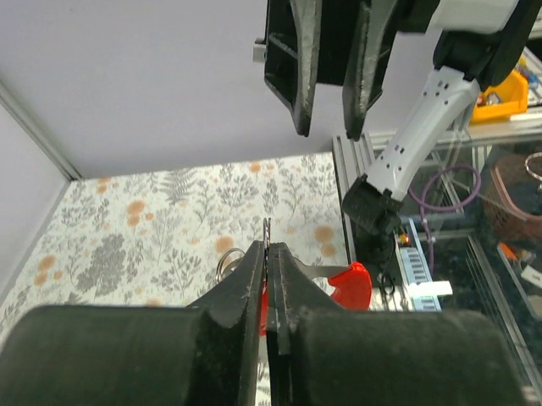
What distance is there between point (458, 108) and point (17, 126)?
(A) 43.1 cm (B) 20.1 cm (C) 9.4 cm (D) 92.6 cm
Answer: D
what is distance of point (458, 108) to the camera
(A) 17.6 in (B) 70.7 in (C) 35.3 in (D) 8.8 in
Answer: A
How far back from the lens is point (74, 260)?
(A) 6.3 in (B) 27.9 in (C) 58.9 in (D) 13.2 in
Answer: B
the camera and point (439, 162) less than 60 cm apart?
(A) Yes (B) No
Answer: B
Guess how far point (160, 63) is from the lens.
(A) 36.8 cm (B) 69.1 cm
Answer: B
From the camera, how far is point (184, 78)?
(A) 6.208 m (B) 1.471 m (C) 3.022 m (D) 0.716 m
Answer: D
